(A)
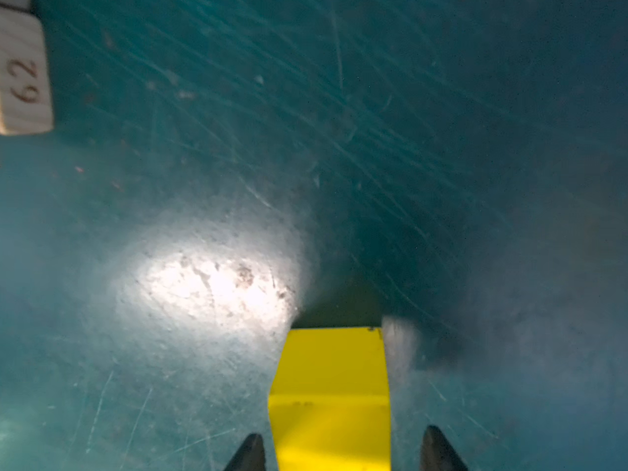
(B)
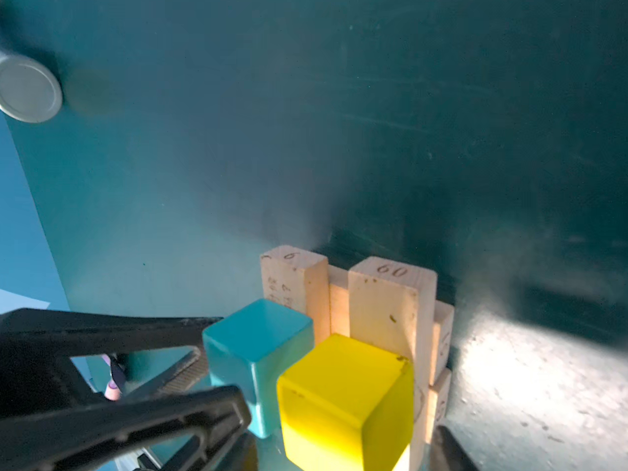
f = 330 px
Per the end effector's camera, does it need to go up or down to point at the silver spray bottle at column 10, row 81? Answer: up
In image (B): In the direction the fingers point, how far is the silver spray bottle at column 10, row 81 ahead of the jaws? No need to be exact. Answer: ~0.23 m
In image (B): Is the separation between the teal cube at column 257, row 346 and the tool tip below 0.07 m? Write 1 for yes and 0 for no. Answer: 1
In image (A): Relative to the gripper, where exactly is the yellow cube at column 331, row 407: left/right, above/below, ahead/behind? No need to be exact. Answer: right: 0.00 m, up: 0.02 m and back: 0.00 m
